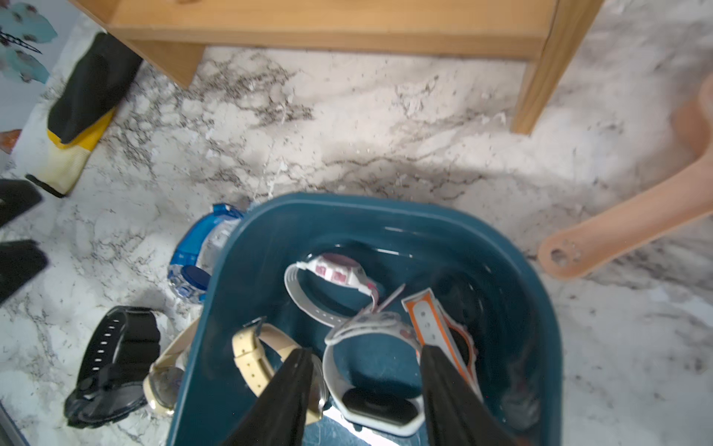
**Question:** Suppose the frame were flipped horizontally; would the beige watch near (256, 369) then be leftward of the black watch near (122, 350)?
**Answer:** yes

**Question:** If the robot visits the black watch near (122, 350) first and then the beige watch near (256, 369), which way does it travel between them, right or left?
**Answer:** right

